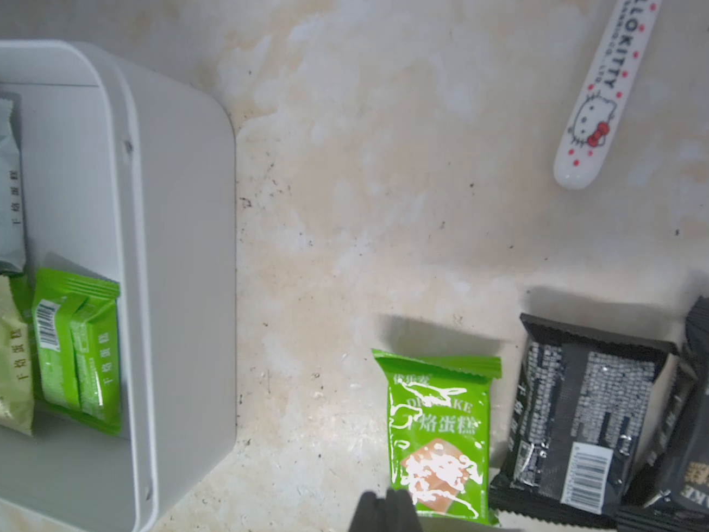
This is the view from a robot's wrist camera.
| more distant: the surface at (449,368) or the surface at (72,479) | the surface at (72,479) |
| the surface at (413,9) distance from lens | 14.2 cm |
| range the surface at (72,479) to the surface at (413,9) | 26.1 cm |
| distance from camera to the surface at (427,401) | 14.8 cm |
